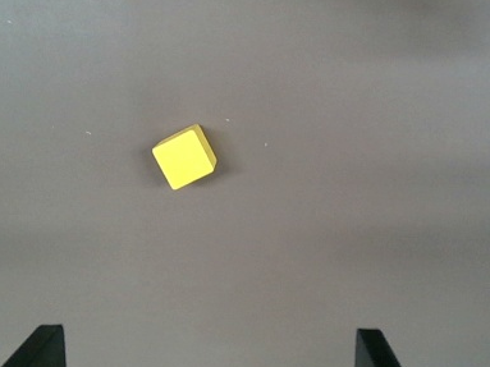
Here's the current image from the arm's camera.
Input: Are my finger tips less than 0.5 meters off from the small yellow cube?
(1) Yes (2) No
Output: (1)
